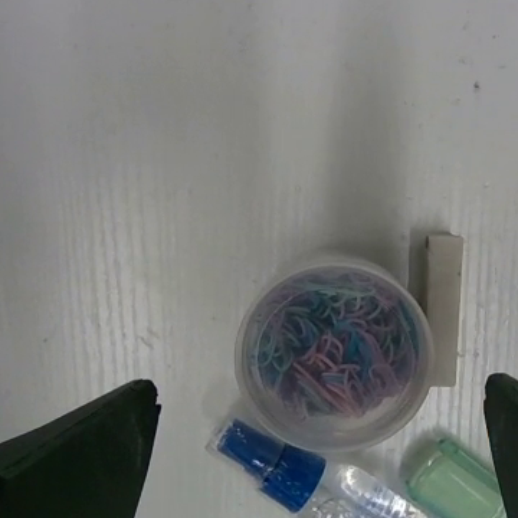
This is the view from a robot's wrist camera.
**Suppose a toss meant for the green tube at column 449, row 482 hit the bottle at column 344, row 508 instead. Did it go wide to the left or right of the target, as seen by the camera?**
left

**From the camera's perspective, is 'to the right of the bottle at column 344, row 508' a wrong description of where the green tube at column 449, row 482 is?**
no

